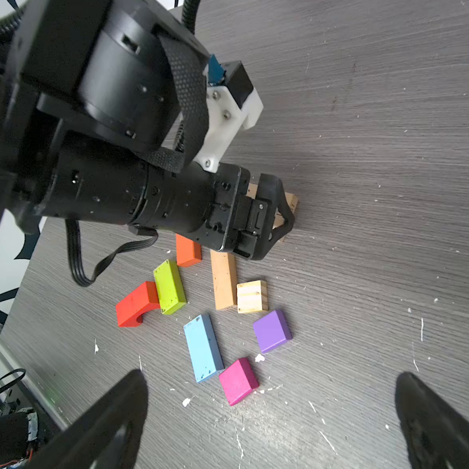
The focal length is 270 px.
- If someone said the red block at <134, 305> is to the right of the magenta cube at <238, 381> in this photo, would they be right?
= no
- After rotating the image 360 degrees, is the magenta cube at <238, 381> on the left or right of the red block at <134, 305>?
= right
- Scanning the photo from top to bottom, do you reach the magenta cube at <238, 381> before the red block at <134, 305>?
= no
